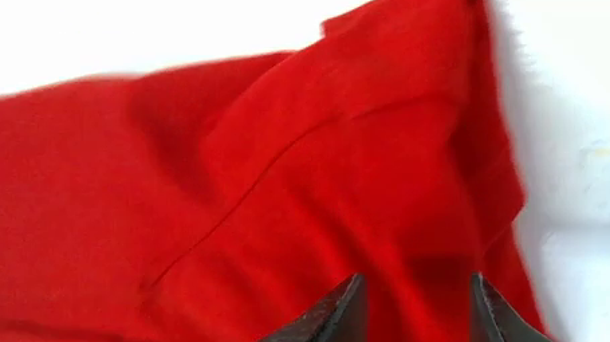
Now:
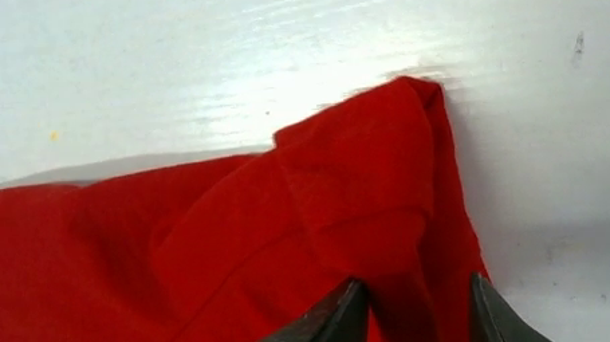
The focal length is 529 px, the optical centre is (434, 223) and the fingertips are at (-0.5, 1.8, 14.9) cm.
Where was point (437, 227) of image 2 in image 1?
[471, 121]
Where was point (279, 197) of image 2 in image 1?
[322, 85]
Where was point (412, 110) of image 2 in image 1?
[452, 4]
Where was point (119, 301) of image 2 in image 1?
[175, 184]
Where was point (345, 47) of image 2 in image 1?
out of view
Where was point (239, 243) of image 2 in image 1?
[287, 131]
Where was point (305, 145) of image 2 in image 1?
[348, 34]
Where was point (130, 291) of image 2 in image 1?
[185, 176]
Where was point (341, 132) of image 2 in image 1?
[383, 22]
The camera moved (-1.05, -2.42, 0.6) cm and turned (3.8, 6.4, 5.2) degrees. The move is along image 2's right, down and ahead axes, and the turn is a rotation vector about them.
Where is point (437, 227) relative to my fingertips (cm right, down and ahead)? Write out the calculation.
In image 1: (471, 121)
Lens distortion: small
Corrected for the turn = (471, 121) rotated by (-3.8, -6.4, -5.2) degrees = (404, 157)
Shift in y = 157 - 227 = -70 px
Pixels from centre = 157 - 223 = -66 px
Depth = (focal length * move down - pixels from centre * move ahead) / shift = (529 * (-2.42) - (-66) * 0.6) / (-70) = (-1280.18 - (-39.6)) / (-70) = -1240.58 / (-70) = 17.7 cm
Right of the camera = (x - centre x) * depth / focal length = (437 - 434) * 17.7 / 529 = 0.1 cm
Down from the camera = (y - centre y) * depth / focal length = (227 - 223) * 17.7 / 529 = 0.1 cm
From the fingertips = (right, down, depth) - fingertips = (0.1, 0.1, 17.7) - (-0.5, 1.8, 14.9) = (0.6, -1.7, 2.8) cm
If I closed now, would that point be between the fingertips? no
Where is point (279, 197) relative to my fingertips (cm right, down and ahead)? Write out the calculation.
In image 1: (322, 85)
Lens distortion: small
Corrected for the turn = (322, 85) rotated by (-3.8, -6.4, -5.2) degrees = (250, 132)
Shift in y = 132 - 197 = -65 px
Pixels from centre = 132 - 223 = -91 px
Depth = (focal length * move down - pixels from centre * move ahead) / shift = (529 * (-2.42) - (-91) * 0.6) / (-65) = (-1280.18 - (-54.6)) / (-65) = -1225.58 / (-65) = 18.9 cm
Right of the camera = (x - centre x) * depth / focal length = (279 - 434) * 18.9 / 529 = -5.5 cm
Down from the camera = (y - centre y) * depth / focal length = (197 - 223) * 18.9 / 529 = -0.9 cm
From the fingertips = (right, down, depth) - fingertips = (-5.5, -0.9, 18.9) - (-0.5, 1.8, 14.9) = (-5.0, -2.7, 4.0) cm
If I closed now, would that point be between the fingertips? no
